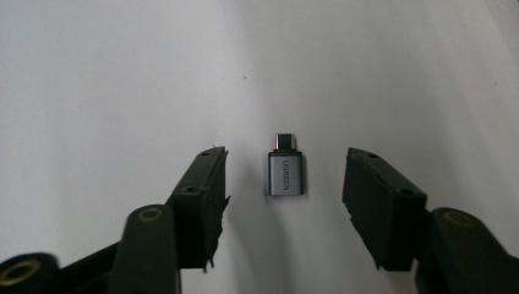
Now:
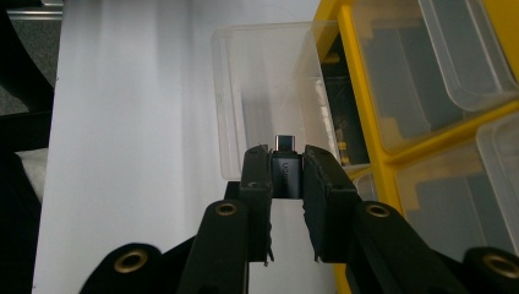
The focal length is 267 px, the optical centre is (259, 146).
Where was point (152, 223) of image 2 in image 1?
[160, 12]
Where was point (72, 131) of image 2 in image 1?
out of view
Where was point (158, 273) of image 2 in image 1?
on the gripper
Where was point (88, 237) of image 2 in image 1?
[53, 52]
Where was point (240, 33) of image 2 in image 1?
out of view
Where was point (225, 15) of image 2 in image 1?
out of view
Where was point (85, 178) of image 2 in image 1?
out of view
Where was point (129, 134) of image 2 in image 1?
out of view
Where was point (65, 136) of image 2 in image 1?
out of view
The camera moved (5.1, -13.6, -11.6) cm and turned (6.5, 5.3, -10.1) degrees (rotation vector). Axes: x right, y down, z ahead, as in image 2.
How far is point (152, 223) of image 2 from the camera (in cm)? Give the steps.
Same point in image 1: (160, 12)
Lens distortion: small
With the camera's turn undone = (160, 12) rotated by (-6.5, -5.3, 10.1) degrees = (159, 27)
Disparity in y = 27 - 223 = -196 px
Pixels from centre = 27 - 146 = -119 px
Depth = (focal length * move down - pixels from centre * move ahead) / disparity = (267 * (-13.6) - (-119) * (-11.6)) / (-196) = (-3631.2 - 1380.4) / (-196) = -5011.6 / (-196) = 25.6 cm
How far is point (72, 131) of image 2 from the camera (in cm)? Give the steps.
Same point in image 1: out of view, so can't triangulate
Depth by eye ≈ 27.2 cm
